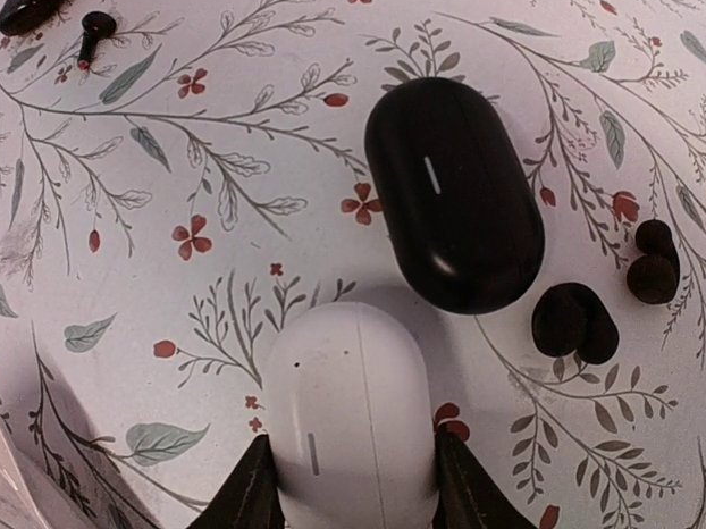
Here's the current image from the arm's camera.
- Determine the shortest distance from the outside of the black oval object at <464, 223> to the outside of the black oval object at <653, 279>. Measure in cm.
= 3
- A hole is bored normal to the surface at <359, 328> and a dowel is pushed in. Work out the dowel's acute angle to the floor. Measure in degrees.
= 60
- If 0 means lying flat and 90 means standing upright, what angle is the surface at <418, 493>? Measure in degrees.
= 33
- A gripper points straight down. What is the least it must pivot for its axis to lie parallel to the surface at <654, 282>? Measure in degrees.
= 54
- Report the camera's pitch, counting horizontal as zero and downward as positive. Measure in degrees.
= 78
